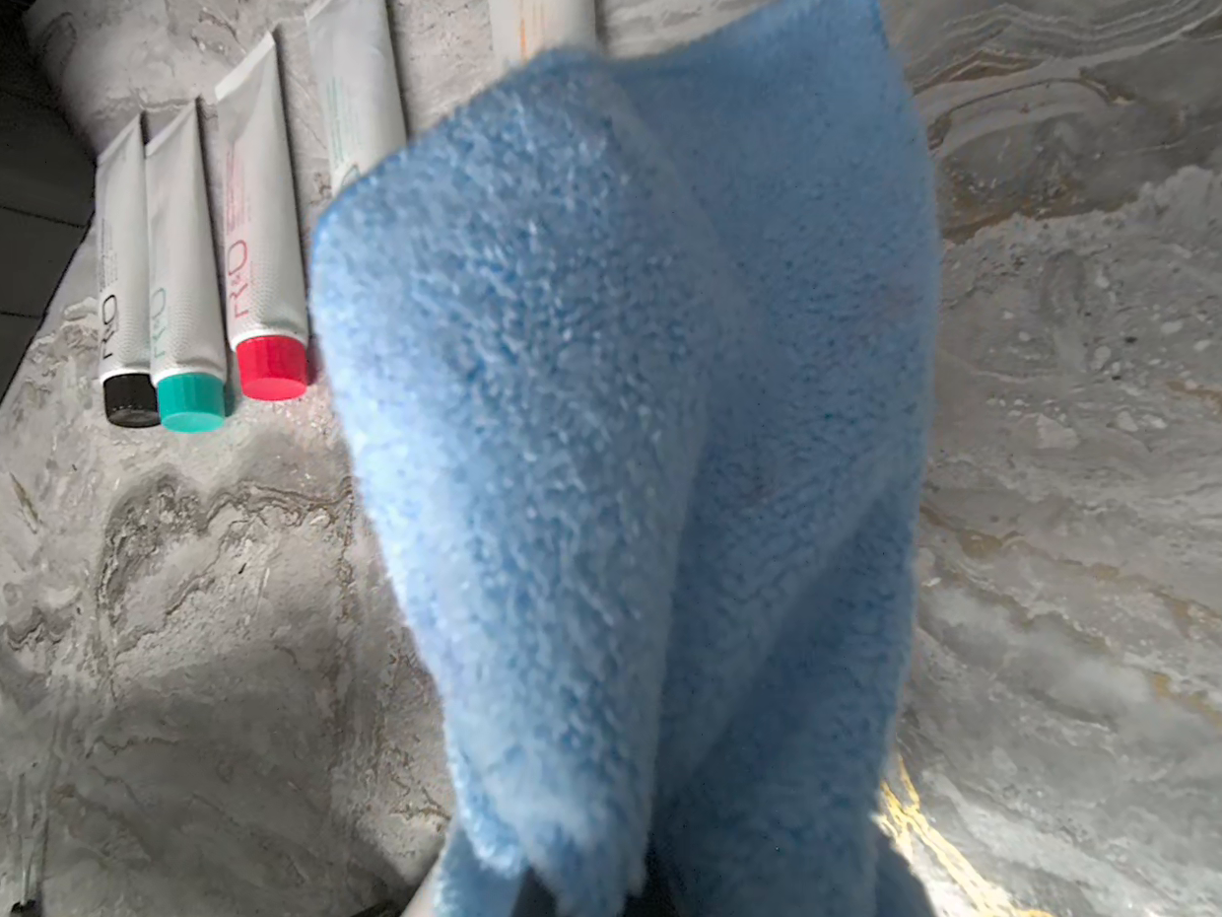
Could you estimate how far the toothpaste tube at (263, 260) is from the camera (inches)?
about 11.7 inches

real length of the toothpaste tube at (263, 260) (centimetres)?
about 16.7 centimetres

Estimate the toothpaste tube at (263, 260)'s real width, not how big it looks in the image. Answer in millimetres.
about 35 millimetres

